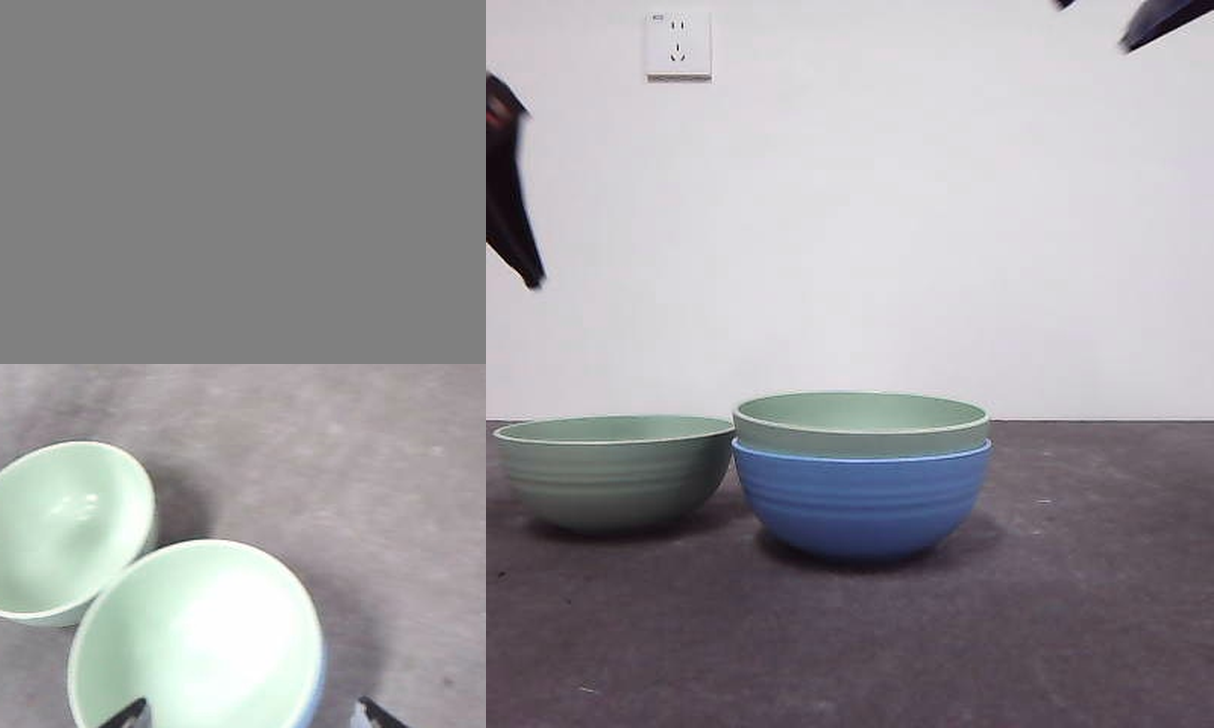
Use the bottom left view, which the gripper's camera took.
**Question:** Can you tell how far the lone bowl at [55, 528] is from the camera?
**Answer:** 19.6 in

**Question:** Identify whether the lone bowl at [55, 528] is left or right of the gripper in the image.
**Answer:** left

